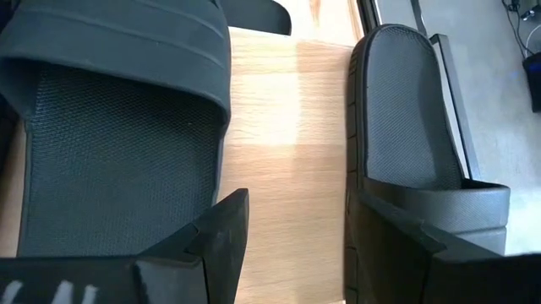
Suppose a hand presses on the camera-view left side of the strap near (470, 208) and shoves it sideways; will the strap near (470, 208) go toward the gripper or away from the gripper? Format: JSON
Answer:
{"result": "away from the gripper"}
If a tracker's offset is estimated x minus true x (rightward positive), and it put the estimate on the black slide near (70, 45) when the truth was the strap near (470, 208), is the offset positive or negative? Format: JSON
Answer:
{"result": "negative"}
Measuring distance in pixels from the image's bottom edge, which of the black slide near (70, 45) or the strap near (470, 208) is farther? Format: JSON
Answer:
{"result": "the black slide"}
